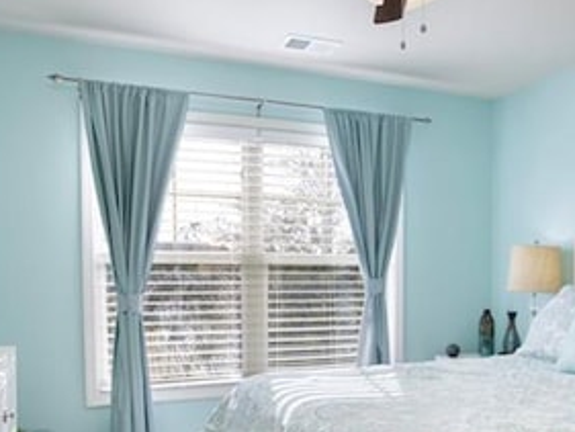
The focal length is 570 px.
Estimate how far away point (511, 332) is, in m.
3.775
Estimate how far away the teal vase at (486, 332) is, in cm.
389.5
